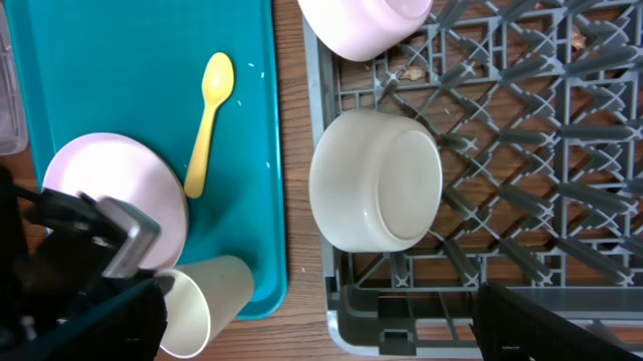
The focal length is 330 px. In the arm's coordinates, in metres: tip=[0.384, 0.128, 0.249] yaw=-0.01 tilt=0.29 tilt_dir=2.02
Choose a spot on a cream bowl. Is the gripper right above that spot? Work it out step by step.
Cream bowl: at (377, 181)
Where the gripper would land: (344, 199)
Offset right in the image ≈ 0.021 m
Offset up in the image ≈ 0.013 m
Image right, in the arm's axes = (cos(yaw), sin(yaw)) = (cos(-0.01), sin(-0.01)) = (1.000, -0.010)
Image up, in the arm's axes = (-sin(yaw), cos(yaw)) = (0.010, 1.000)
Move = offset right · image right + offset up · image up = 0.021 · (1.000, -0.010) + 0.013 · (0.010, 1.000) = (0.021, 0.013) m
New position = tip + move = (0.384, 0.128) + (0.021, 0.013) = (0.405, 0.141) m
Distance to move = √(0.021² + 0.013²) = 0.025 m
Lined up (within 0.02 m)? 0.025 ≥ 0.02, so no
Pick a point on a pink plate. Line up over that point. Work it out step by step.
Pink plate: at (116, 186)
Where the gripper would land: (344, 199)
Offset right in the image ≈ -0.278 m
Offset up in the image ≈ -0.023 m (as if seen from straight overhead; perspective puts the point's pixel above the landing spot)
Image right, in the arm's axes = (cos(yaw), sin(yaw)) = (cos(-0.01), sin(-0.01)) = (1.000, -0.010)
Image up, in the arm's axes = (-sin(yaw), cos(yaw)) = (0.010, 1.000)
Move = offset right · image right + offset up · image up = -0.278 · (1.000, -0.010) + (-0.023) · (0.010, 1.000) = (-0.278, -0.020) m
New position = tip + move = (0.384, 0.128) + (-0.278, -0.020) = (0.106, 0.108) m
Distance to move = √((-0.278)² + (-0.020)²) = 0.279 m
Already lined up (within 0.02 m)? 0.279 ≥ 0.02, so no
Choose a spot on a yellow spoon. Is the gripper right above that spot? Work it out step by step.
Yellow spoon: at (208, 120)
Where the gripper would land: (344, 199)
Offset right in the image ≈ -0.152 m
Offset up in the image ≈ 0.052 m
Image right, in the arm's axes = (cos(yaw), sin(yaw)) = (cos(-0.01), sin(-0.01)) = (1.000, -0.010)
Image up, in the arm's axes = (-sin(yaw), cos(yaw)) = (0.010, 1.000)
Move = offset right · image right + offset up · image up = -0.152 · (1.000, -0.010) + 0.052 · (0.010, 1.000) = (-0.151, 0.054) m
New position = tip + move = (0.384, 0.128) + (-0.151, 0.054) = (0.233, 0.182) m
Distance to move = √((-0.151)² + 0.054²) = 0.160 m
Lined up (within 0.02 m)? 0.160 ≥ 0.02, so no
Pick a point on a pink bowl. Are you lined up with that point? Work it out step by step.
Pink bowl: at (362, 25)
Where the gripper would land: (344, 199)
Offset right in the image ≈ 0.009 m
Offset up in the image ≈ 0.115 m
Image right, in the arm's axes = (cos(yaw), sin(yaw)) = (cos(-0.01), sin(-0.01)) = (1.000, -0.010)
Image up, in the arm's axes = (-sin(yaw), cos(yaw)) = (0.010, 1.000)
Move = offset right · image right + offset up · image up = 0.009 · (1.000, -0.010) + 0.115 · (0.010, 1.000) = (0.010, 0.115) m
New position = tip + move = (0.384, 0.128) + (0.010, 0.115) = (0.394, 0.243) m
Distance to move = √(0.010² + 0.115²) = 0.115 m
Lined up (within 0.02 m)? 0.115 ≥ 0.02, so no
